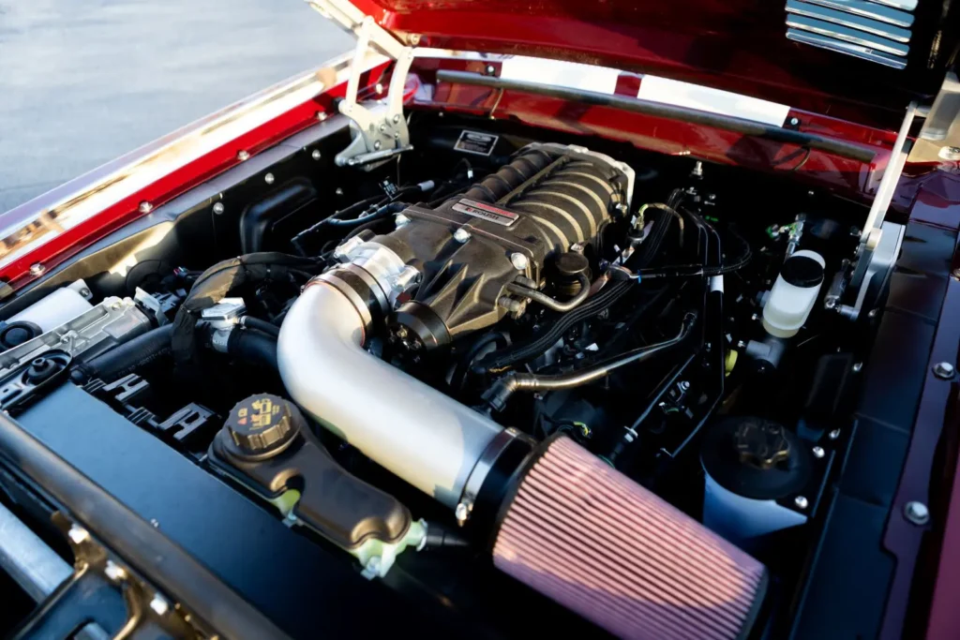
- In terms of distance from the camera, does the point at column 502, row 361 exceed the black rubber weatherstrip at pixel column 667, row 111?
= no
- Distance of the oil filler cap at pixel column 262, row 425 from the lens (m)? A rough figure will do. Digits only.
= 1.0
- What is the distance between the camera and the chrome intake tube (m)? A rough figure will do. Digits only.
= 1.1
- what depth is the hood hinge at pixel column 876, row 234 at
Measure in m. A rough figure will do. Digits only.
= 1.3
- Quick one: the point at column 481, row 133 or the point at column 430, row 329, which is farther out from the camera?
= point at column 481, row 133
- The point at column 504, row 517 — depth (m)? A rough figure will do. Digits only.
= 1.0
